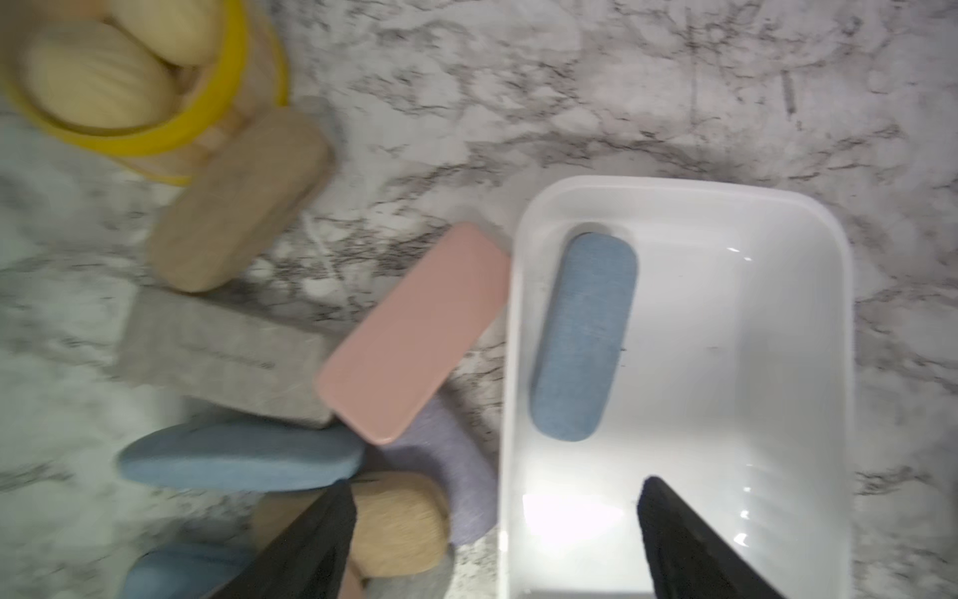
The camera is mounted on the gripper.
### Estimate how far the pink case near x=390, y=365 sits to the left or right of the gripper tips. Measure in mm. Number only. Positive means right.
-64

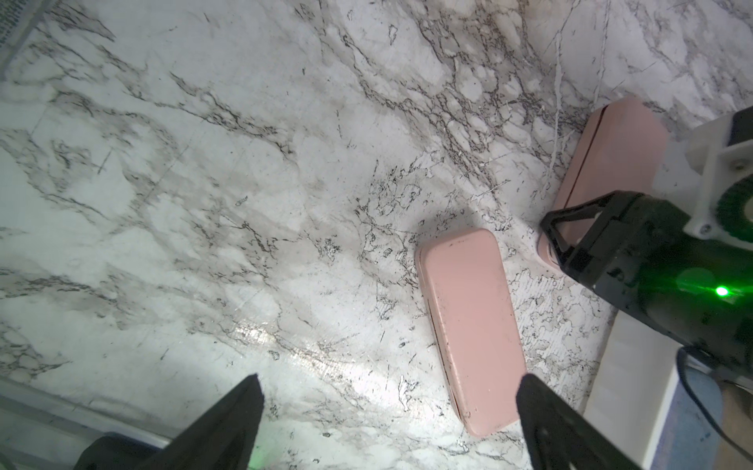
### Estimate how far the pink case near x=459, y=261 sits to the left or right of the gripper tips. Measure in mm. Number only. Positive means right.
+61

